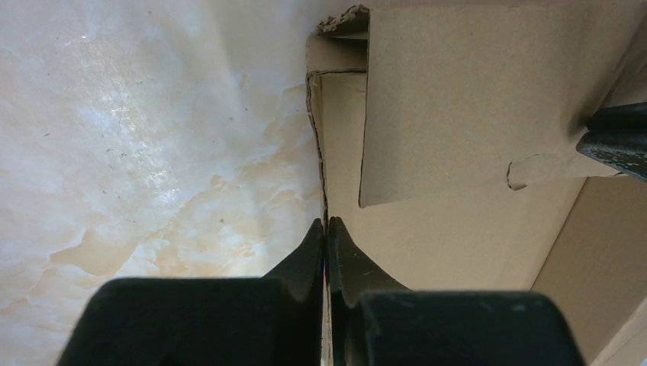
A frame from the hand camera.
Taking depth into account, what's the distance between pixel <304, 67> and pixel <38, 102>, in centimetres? 10.9 cm
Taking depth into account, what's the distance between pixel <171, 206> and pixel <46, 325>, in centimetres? 11.7 cm
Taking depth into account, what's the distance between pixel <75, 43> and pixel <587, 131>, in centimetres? 18.9 cm
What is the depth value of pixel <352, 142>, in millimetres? 165 mm
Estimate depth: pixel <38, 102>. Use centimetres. 13.1 cm
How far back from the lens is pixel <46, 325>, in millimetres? 195 mm
